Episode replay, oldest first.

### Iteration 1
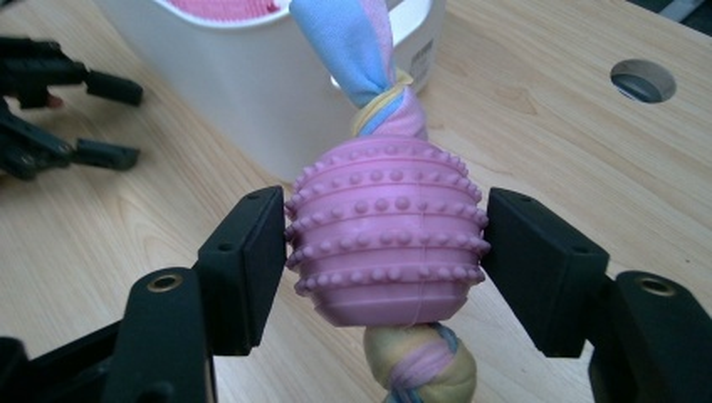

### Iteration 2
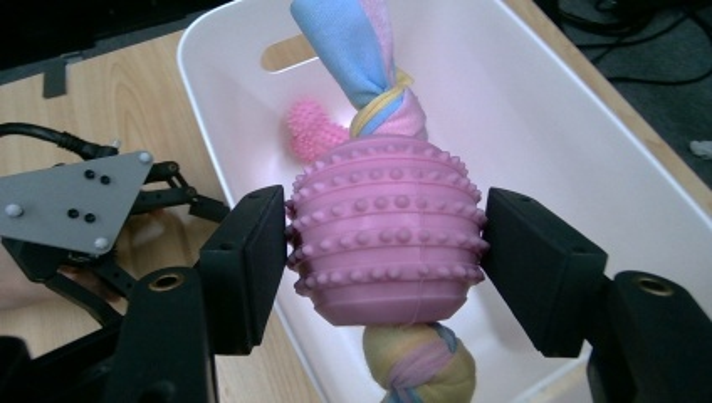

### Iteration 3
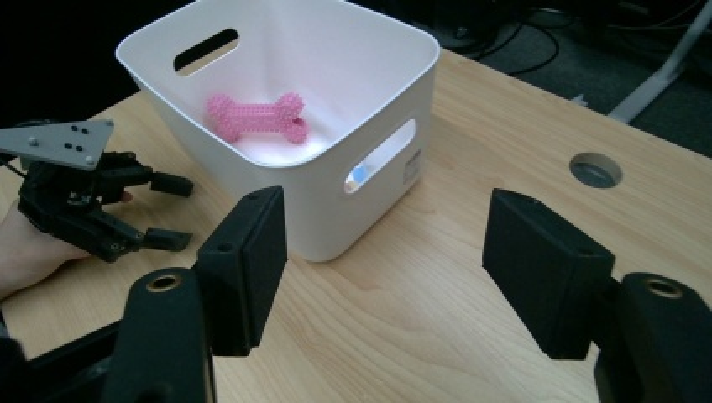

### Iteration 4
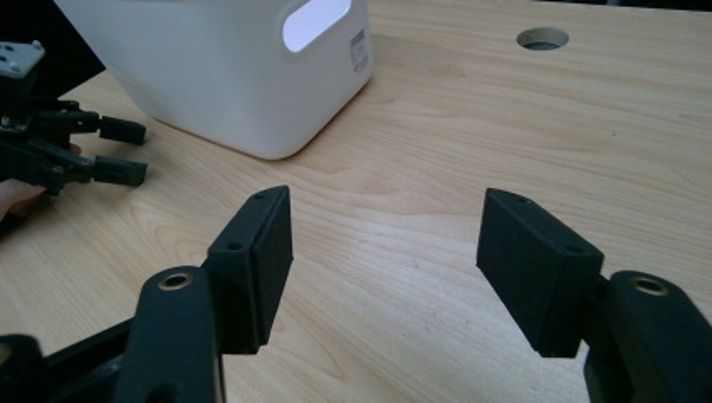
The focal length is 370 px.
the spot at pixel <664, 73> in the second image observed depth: 120 cm.
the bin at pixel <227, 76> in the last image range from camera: 25 cm.
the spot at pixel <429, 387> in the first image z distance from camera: 7 cm.
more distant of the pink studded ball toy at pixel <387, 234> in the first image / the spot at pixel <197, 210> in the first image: The spot at pixel <197, 210> in the first image.
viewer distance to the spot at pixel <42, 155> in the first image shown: 25 cm.
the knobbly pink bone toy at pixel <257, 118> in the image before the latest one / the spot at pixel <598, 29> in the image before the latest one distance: 175 cm.
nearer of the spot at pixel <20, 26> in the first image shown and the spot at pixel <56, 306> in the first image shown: The spot at pixel <56, 306> in the first image shown.
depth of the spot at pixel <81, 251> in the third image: 33 cm.
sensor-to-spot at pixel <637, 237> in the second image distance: 19 cm.
